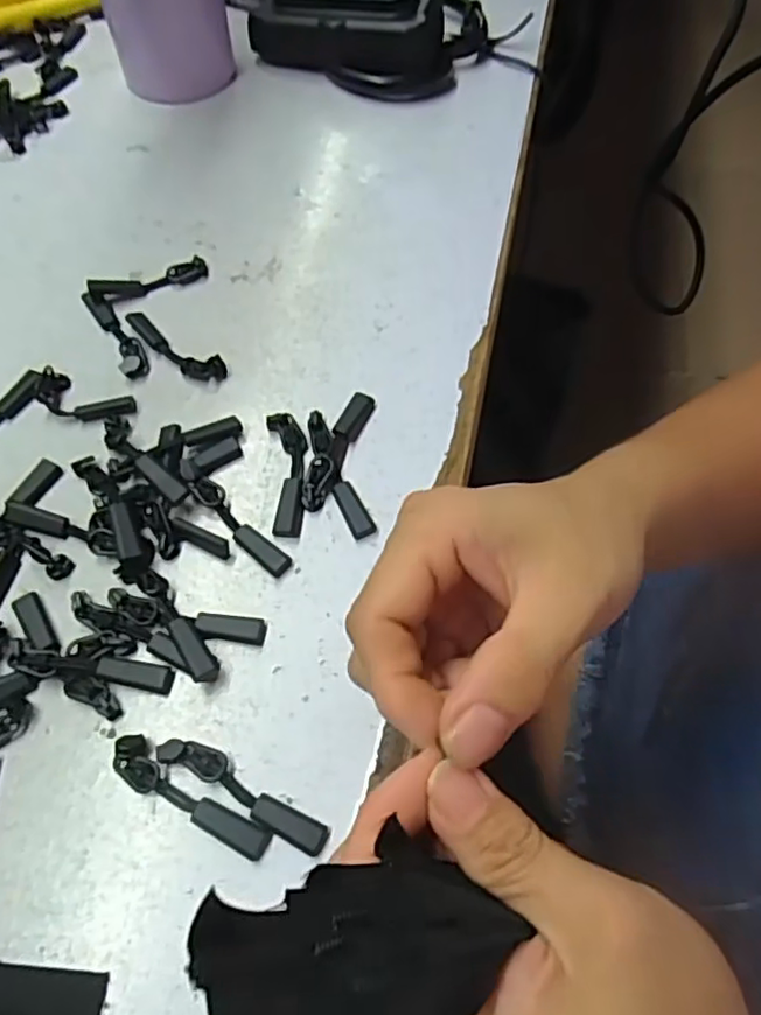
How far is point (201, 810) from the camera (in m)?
0.217
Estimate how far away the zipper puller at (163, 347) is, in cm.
30.5
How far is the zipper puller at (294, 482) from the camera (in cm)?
27.6
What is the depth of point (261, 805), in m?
0.218
